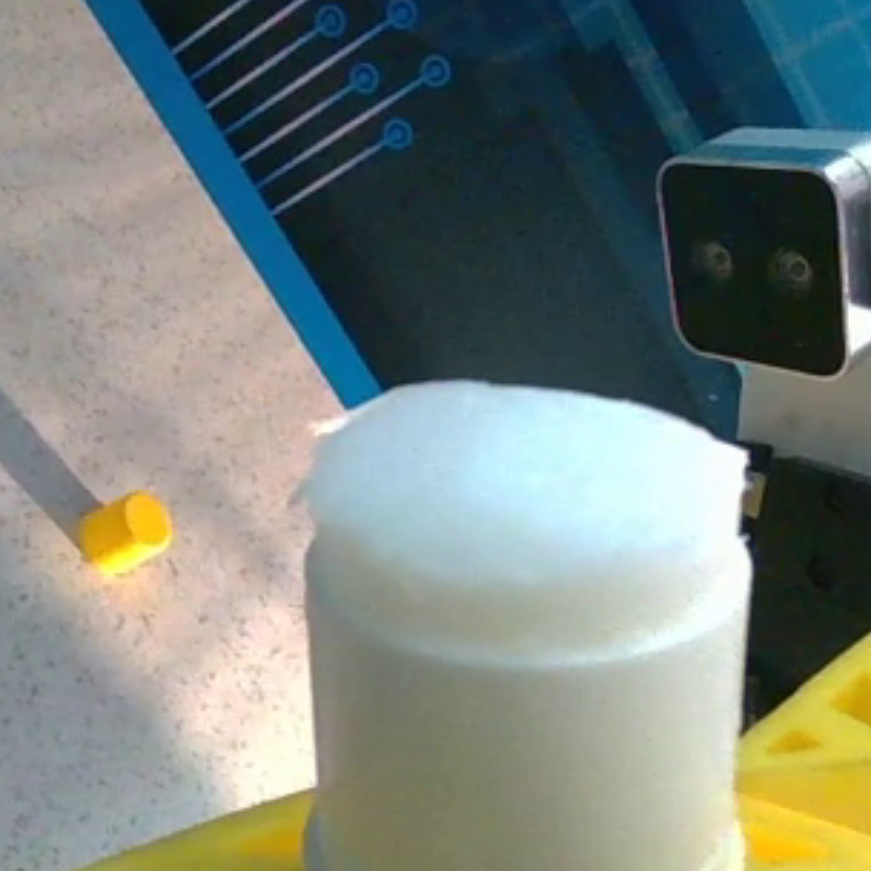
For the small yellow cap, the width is 0.035 metres.
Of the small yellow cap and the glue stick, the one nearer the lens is the glue stick.
